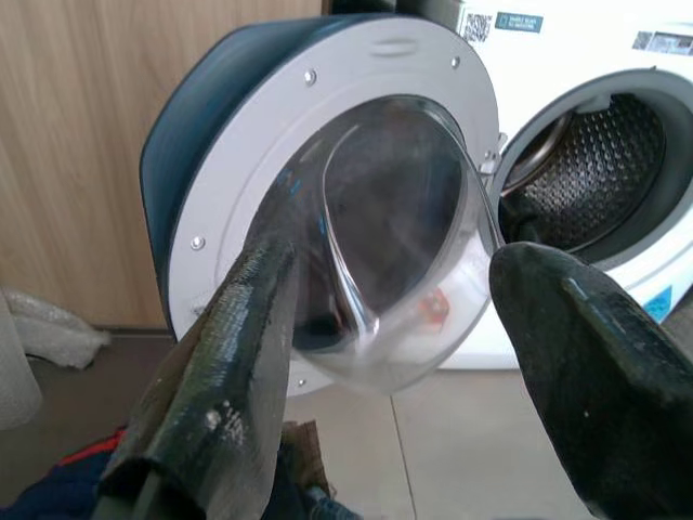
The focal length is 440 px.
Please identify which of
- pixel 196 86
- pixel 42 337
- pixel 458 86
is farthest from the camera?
pixel 42 337

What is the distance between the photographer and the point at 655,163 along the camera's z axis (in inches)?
27.51

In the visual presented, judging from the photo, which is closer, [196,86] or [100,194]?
[196,86]

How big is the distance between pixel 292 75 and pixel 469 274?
1.015 ft

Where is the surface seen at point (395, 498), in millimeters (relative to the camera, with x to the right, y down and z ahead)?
(79, 398, 706)

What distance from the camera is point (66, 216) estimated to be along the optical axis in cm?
72.7

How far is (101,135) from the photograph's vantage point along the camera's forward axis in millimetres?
665

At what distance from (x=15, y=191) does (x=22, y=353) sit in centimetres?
27.5

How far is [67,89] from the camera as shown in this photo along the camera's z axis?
0.62 m

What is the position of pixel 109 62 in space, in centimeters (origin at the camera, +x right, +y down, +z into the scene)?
(-33.6, -27.3, 60.9)

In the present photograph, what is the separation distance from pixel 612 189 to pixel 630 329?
81.4cm

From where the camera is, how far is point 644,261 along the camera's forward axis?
2.506ft

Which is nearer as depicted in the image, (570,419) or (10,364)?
(570,419)

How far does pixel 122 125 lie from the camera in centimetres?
66.0

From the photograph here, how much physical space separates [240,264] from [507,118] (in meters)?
0.57

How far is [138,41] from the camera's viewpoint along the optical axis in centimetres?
59.9

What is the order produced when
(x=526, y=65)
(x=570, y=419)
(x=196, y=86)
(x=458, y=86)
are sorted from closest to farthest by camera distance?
1. (x=570, y=419)
2. (x=196, y=86)
3. (x=458, y=86)
4. (x=526, y=65)

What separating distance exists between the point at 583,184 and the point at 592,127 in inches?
3.95

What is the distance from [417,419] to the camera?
825 mm

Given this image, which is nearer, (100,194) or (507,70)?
(507,70)

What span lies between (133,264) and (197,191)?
1.812 ft

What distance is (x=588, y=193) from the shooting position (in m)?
0.77

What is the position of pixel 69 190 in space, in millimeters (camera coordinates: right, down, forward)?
(-453, -107, 704)
